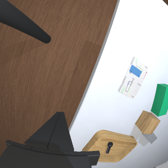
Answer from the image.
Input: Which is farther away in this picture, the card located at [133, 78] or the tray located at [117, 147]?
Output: tray
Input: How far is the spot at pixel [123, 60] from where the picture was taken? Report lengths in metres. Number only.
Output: 0.184
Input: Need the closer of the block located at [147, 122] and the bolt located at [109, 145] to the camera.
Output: block
